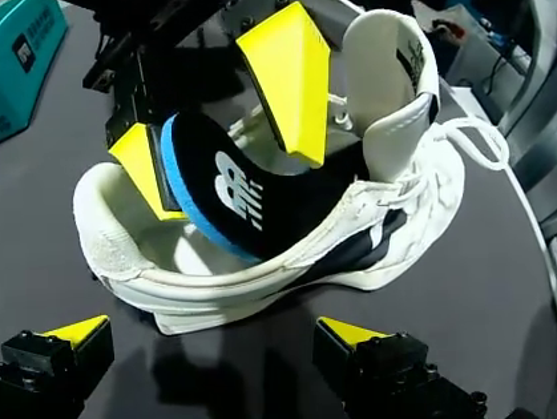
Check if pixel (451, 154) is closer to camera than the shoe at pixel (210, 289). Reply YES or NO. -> NO.
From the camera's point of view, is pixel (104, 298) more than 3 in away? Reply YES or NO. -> YES.
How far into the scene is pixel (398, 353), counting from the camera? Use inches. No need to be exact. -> 3 in.
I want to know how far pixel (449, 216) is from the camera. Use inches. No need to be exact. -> 8 in.
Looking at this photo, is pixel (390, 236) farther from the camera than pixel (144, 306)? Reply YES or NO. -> YES.
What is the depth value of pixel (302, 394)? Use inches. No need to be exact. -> 6 in.
